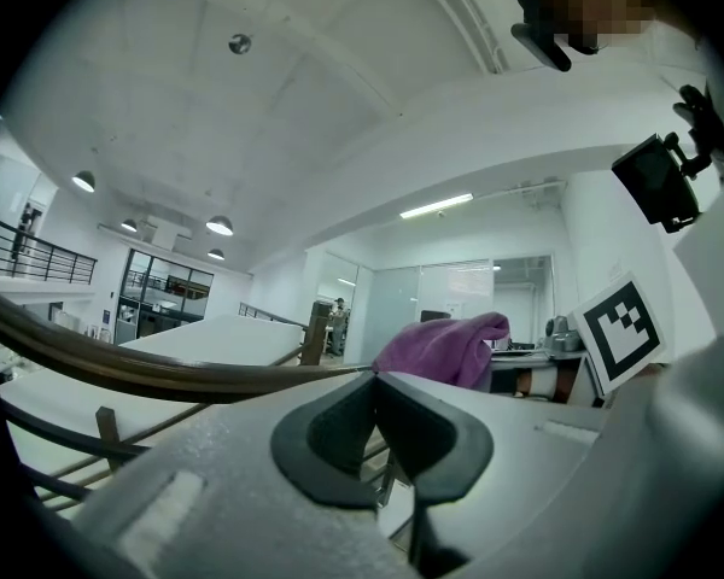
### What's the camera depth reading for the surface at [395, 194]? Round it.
4 feet.

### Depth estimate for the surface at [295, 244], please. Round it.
9 feet.

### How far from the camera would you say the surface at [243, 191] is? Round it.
11 feet.

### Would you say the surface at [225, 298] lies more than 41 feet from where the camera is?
No.

